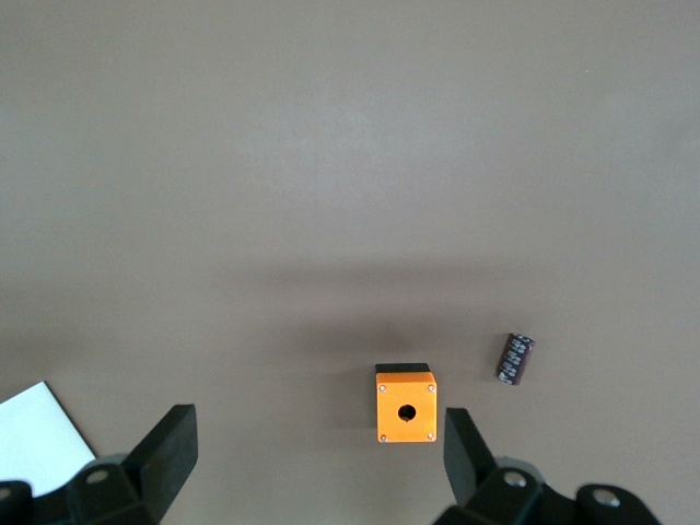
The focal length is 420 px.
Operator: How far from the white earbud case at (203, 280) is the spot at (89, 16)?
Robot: I don't see any white earbud case in this image.
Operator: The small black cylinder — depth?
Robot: 21.2 inches
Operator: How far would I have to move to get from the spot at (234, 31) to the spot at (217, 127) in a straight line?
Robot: 4.5 inches
